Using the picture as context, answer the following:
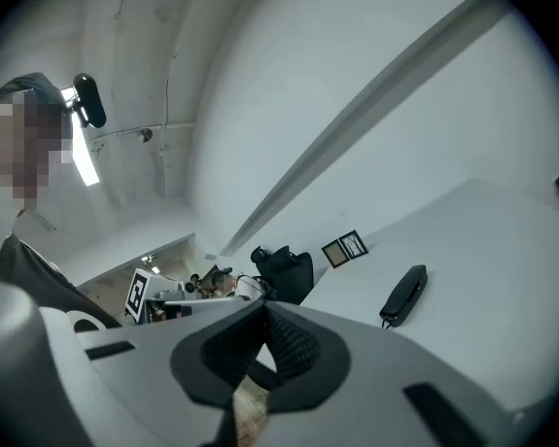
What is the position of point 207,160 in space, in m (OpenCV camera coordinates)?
(-0.884, -0.787, 1.639)

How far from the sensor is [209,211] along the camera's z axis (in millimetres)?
2073

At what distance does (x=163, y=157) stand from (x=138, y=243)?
1.390 metres

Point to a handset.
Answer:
(404, 295)

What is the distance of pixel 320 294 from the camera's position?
63.6 centimetres

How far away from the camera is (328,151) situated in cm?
91.8

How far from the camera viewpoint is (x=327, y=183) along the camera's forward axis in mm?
1010

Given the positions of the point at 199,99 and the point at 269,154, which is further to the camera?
the point at 199,99

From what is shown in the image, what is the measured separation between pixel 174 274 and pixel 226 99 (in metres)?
4.644

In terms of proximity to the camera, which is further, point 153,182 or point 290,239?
point 153,182

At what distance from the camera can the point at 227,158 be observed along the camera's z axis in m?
1.385

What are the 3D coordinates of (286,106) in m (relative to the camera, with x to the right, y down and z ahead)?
(0.051, -0.775, 0.833)

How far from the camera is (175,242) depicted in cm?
219.6

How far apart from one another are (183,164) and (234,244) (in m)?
1.567

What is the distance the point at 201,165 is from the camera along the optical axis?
5.814 feet

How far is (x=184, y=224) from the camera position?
7.752ft

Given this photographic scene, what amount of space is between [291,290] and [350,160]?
975mm

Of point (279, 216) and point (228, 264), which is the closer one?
point (279, 216)
